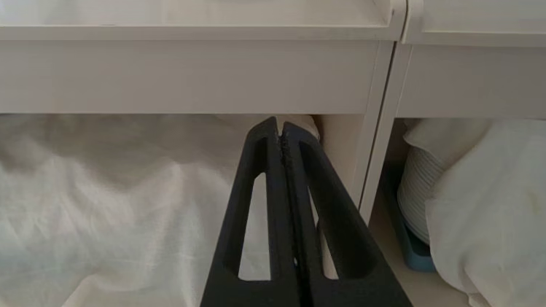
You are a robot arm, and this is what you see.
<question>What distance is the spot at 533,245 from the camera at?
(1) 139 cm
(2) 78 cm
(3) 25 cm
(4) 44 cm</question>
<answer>(2)</answer>
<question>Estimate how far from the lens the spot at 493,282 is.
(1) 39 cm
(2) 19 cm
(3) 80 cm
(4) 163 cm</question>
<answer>(3)</answer>
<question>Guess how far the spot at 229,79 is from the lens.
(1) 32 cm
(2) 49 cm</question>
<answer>(2)</answer>
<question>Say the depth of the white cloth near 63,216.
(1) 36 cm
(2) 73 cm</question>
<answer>(2)</answer>
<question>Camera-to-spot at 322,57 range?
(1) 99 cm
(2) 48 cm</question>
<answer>(2)</answer>
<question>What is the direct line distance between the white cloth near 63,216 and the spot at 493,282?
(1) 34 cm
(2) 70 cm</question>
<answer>(2)</answer>
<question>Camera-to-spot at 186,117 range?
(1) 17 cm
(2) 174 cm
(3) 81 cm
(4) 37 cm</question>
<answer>(3)</answer>
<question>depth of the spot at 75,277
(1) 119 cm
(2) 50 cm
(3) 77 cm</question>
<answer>(3)</answer>
